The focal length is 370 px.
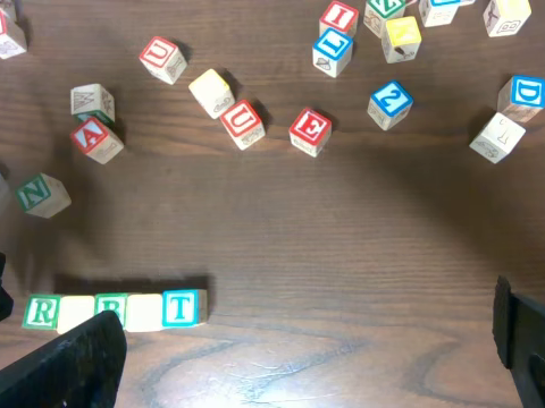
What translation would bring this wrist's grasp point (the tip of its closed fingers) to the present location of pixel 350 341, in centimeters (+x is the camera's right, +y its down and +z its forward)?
(6.1, 8.7, 22.6)

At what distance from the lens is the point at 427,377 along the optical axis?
12.02 inches

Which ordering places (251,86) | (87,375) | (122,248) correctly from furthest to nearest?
(251,86)
(122,248)
(87,375)

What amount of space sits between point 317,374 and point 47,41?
0.463m

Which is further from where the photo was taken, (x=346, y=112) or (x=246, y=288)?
(x=346, y=112)

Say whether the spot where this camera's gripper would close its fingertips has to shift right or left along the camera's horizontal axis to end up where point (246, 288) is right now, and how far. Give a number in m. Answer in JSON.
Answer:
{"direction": "left", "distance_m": 0.030}

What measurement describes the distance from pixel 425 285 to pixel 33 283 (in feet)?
1.214

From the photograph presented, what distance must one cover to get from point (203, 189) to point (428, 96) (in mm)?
248

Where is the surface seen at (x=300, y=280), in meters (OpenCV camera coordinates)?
(0.026, 0.070, 0.339)

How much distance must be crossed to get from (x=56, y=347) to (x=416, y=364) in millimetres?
307

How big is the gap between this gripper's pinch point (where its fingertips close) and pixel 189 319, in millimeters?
240

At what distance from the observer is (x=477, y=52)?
14.66 inches

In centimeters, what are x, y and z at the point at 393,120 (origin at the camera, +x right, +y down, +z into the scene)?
(11.6, -8.0, 34.5)

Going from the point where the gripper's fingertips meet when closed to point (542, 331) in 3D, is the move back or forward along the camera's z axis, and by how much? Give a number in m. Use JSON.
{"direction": "back", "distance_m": 0.021}

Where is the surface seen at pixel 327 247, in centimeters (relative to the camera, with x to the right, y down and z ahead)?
(5.2, 4.1, 34.3)

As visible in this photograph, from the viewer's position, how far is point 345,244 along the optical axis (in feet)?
1.121

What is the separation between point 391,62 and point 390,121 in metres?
0.082

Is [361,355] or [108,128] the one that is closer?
[361,355]

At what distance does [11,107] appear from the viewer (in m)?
0.423

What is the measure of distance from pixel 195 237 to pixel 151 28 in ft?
0.814

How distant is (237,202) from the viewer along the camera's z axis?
1.197 feet

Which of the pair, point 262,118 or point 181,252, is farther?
point 262,118

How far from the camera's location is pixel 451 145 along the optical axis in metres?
0.352

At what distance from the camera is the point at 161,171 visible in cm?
38.2

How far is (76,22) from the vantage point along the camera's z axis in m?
0.441

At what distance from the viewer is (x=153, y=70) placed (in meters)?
0.389

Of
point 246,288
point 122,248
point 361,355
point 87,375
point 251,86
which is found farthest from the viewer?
point 251,86
